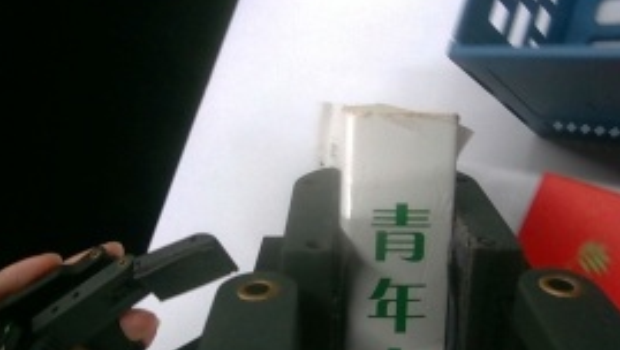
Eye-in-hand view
how far away is the spot at (263, 42) from the camera in this shot
(in cm)
=> It's 47.3 cm away.
Tell me the distance from the camera to the spot at (388, 49). (in cm)
=> It's 35.1 cm away.
Give the depth of the spot at (552, 323) relative to the camera. (in cm)
=> Looks like 5.9 cm.
the depth at the spot at (575, 261) (cm)?
=> It's roughly 17.9 cm from the lens.
does the camera sit more than 43 cm from the spot at (535, 84)
Return a boolean.
=> false
Camera distance of the spot at (515, 346) (cm)?
=> Roughly 7.0 cm.
